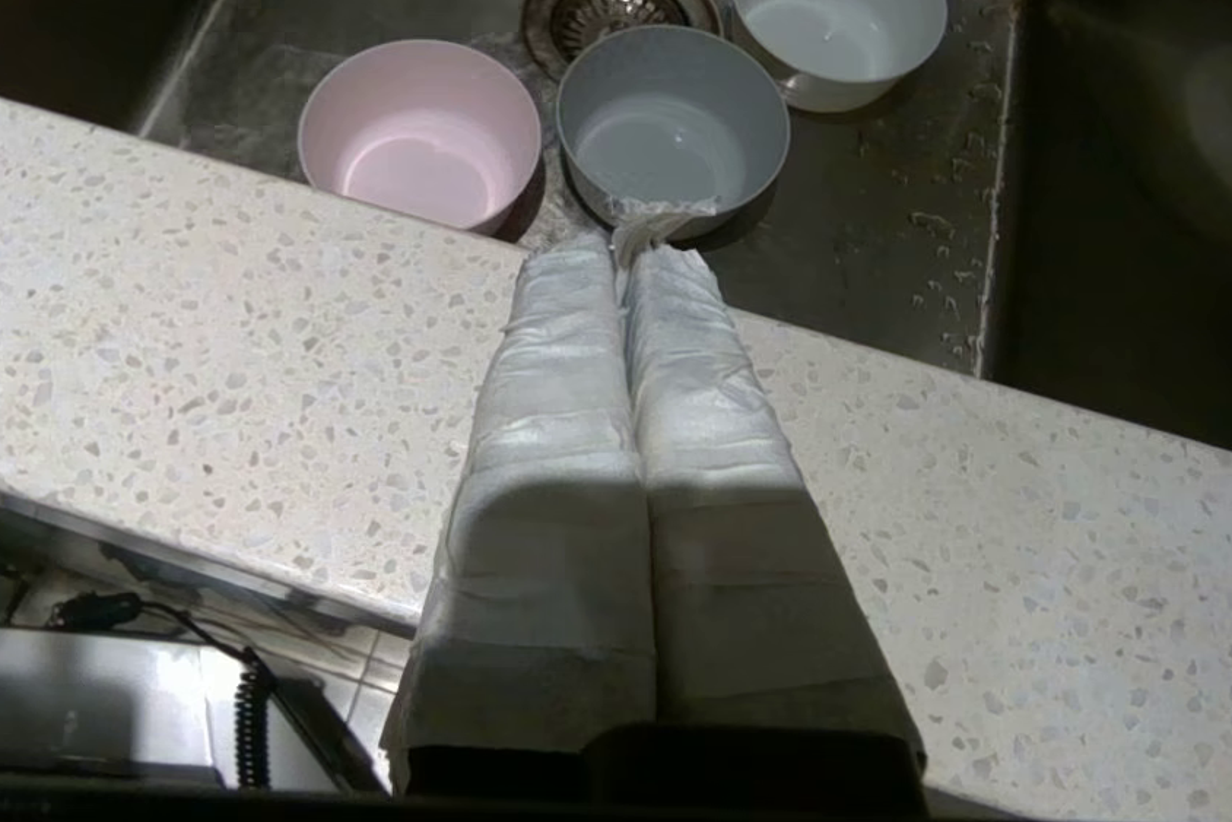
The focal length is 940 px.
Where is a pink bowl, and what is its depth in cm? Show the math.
Position in the image: (419, 135)
Endpoints: (309, 95), (538, 158)
Span in pixels = √((538 − 309)² + (158 − 95)²) = 238 px
Actual span ≈ 12.6 cm
Distance = focal length × actual span ÷ span in pixels = 940 × 12.6 ÷ 238 = 49.8 cm
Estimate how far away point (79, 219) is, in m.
0.253
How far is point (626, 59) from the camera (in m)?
0.512
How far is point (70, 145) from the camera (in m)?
0.263
